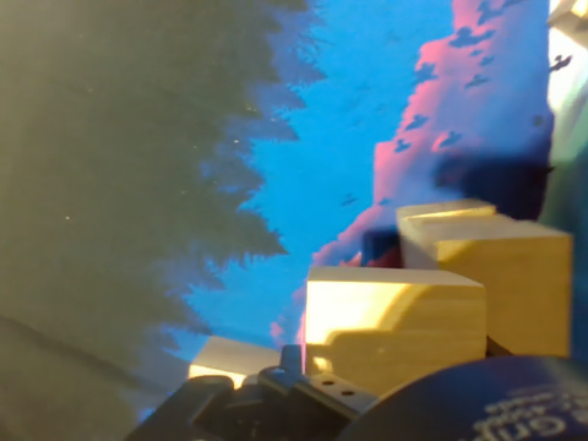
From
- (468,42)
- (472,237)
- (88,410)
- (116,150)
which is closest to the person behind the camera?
(472,237)

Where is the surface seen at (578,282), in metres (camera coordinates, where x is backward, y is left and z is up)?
(-0.423, -0.216, -0.047)

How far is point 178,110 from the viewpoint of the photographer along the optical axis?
42.3 centimetres

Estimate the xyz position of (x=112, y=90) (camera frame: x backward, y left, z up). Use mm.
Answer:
(-423, 139, 99)

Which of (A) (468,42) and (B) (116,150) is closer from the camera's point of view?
(A) (468,42)

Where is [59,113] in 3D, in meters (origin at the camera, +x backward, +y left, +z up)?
(-0.428, 0.181, 0.083)

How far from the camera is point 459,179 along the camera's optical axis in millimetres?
417

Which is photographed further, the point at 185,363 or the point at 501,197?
the point at 185,363

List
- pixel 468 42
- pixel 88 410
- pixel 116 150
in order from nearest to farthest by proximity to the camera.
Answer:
pixel 468 42 → pixel 116 150 → pixel 88 410

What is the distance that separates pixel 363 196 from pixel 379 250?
0.044 meters

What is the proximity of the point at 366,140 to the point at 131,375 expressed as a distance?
0.881 feet

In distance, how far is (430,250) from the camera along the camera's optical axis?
10.34 inches

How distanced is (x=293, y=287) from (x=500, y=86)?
0.215 meters

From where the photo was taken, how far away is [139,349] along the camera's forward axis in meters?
0.451

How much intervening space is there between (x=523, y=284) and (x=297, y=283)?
0.211 m

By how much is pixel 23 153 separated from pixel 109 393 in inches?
8.09

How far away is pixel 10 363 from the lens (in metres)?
0.460

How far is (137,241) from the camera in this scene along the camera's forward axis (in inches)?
17.29

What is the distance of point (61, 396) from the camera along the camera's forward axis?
1.513ft

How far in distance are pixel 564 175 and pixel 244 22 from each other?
26.2 centimetres

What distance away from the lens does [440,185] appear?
0.418 meters

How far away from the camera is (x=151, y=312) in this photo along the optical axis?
0.447 meters

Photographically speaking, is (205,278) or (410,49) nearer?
(410,49)
